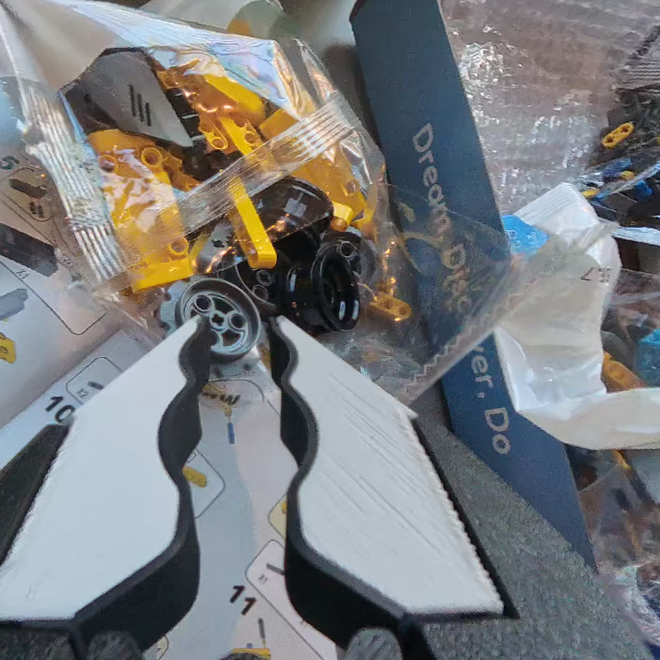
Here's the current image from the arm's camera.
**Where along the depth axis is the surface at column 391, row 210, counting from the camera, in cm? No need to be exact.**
Around 26 centimeters.

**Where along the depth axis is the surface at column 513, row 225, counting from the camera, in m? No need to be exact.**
Around 0.22 meters.

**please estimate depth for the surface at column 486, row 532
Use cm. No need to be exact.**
Around 8 centimeters.

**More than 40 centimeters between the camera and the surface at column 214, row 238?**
No.

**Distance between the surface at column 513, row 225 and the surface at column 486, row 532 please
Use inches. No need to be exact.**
Around 7 inches.

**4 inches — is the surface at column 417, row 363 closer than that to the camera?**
No.

